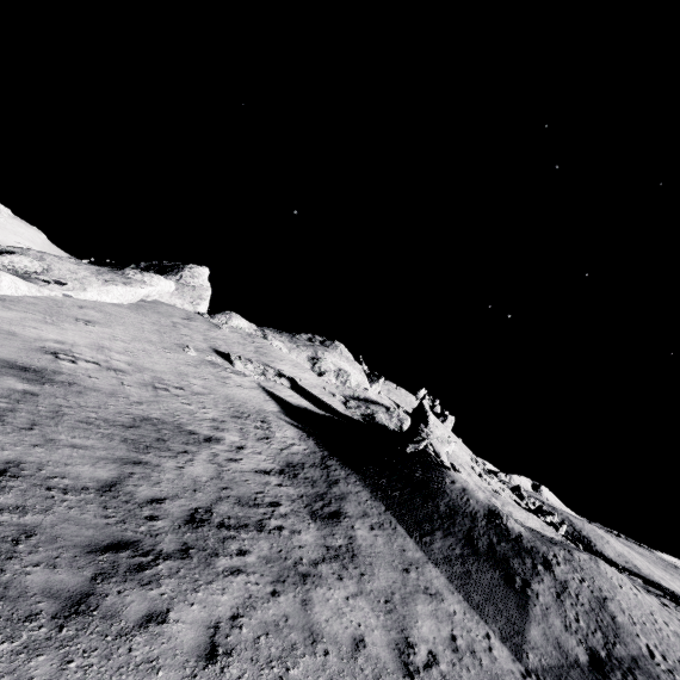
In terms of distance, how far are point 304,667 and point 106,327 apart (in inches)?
829

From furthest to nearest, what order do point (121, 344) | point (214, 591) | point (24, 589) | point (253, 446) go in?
point (121, 344) → point (253, 446) → point (214, 591) → point (24, 589)

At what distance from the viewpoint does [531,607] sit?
39.4ft

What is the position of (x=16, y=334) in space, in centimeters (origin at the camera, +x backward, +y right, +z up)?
(-1562, -1322, 19)

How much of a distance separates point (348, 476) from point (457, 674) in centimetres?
1022

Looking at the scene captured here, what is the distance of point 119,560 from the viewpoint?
7.04 meters

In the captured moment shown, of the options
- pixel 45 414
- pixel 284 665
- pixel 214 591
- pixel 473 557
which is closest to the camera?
pixel 284 665

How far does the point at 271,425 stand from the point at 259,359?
13591mm

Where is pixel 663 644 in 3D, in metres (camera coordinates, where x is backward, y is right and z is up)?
(-13.16, 11.15, -10.53)

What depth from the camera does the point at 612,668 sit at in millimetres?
10836

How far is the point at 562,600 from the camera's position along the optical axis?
42.6 ft

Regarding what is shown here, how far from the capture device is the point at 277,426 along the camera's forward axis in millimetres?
21875

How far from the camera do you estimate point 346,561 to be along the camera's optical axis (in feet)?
36.4

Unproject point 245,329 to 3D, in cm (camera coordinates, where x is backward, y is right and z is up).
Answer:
(-4187, -1041, 102)

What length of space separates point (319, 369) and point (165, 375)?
23.3 metres

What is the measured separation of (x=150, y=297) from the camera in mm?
34910

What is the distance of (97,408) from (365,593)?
10.6 meters

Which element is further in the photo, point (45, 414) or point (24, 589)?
point (45, 414)

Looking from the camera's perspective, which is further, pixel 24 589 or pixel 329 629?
pixel 329 629

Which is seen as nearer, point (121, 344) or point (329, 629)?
point (329, 629)

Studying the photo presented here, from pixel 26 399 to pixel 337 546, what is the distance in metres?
10.3

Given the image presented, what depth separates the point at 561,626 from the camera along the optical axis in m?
11.7

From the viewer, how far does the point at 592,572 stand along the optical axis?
1599 centimetres
